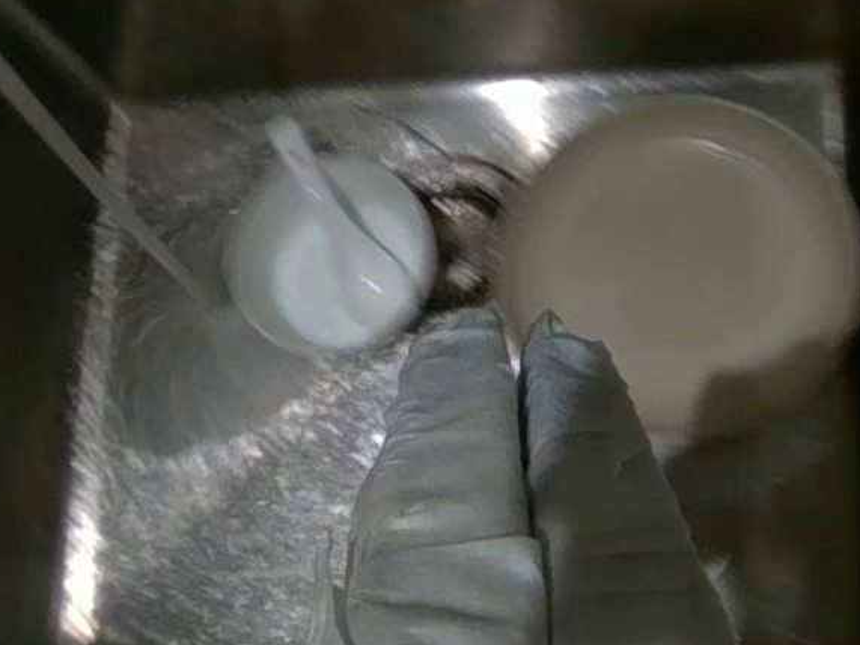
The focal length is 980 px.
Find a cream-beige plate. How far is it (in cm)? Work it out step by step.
Location: (681, 238)
Edges: (555, 157), (835, 367)
Span in the image = sqrt((835 - 555)**2 + (367 - 157)**2) = 350 px
Real span ~ 19.9 cm
Depth = focal length * real span / span in the image = 980 * 19.9 / 350 = 55.7 cm
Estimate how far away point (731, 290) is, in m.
0.553
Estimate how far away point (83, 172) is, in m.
0.621
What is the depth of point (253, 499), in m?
0.591
